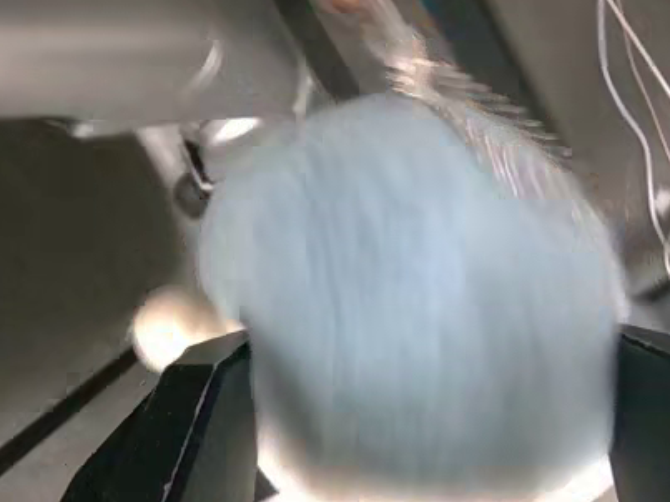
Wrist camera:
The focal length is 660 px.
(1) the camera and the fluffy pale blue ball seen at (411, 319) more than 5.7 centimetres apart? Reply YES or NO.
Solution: YES
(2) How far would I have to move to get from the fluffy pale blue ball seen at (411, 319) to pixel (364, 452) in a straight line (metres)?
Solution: 0.02 metres
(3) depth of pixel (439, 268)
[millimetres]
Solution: 91 millimetres
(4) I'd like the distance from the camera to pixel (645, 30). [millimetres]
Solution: 702 millimetres
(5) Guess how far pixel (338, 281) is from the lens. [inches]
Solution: 4 inches
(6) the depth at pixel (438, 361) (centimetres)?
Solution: 9 centimetres
